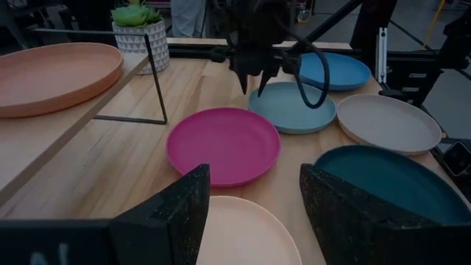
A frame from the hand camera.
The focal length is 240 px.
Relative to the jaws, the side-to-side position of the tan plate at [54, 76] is 10.6 inches to the left.
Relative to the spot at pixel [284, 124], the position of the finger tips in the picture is lower.
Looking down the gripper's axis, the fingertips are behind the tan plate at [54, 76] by 9.7 inches.
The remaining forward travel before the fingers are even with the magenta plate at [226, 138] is 12.5 inches.
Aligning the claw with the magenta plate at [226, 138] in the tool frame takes 1.3 inches to the left and 4.1 inches down.
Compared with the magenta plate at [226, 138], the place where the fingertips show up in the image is lower.
